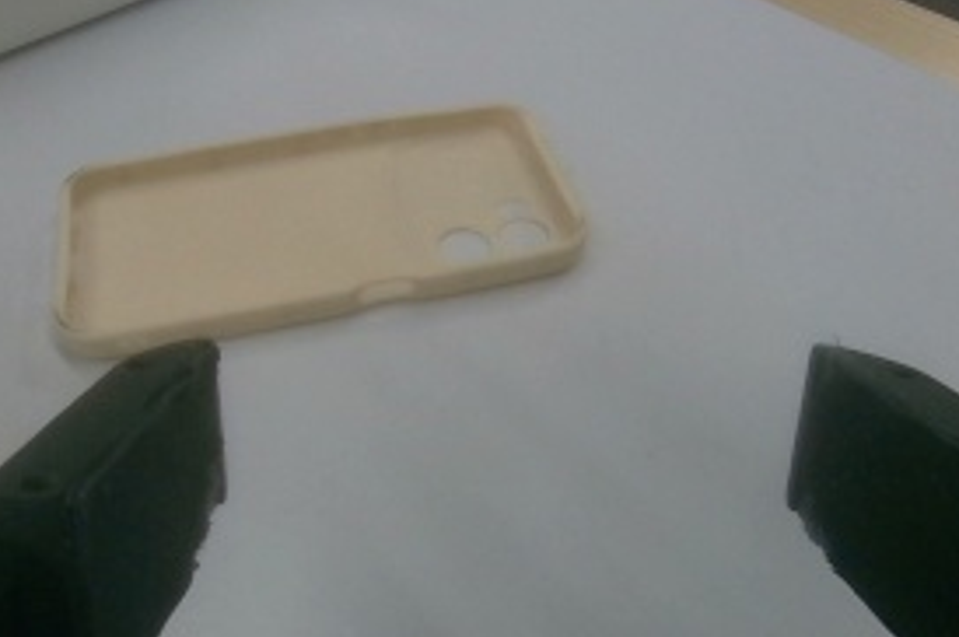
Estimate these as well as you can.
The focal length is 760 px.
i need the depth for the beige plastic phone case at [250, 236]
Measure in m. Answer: It's about 0.256 metres away.
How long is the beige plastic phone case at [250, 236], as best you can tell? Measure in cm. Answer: Estimated 17.0 centimetres.
